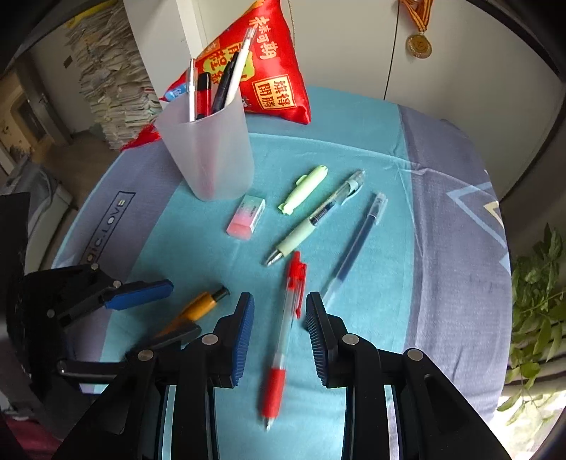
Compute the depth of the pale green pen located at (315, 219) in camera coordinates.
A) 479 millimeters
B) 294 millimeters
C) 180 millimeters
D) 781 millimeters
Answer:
C
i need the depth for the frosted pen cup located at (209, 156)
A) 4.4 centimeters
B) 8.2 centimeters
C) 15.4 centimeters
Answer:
C
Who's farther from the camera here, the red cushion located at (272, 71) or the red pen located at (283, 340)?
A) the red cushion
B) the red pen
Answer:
A
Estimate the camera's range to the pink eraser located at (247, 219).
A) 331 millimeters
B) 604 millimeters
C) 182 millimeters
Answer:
C
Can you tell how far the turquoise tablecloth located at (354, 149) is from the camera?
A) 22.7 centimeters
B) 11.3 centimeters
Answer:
A
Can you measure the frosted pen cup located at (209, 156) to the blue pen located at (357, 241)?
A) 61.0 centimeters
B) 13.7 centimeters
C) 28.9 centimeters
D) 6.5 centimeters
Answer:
B
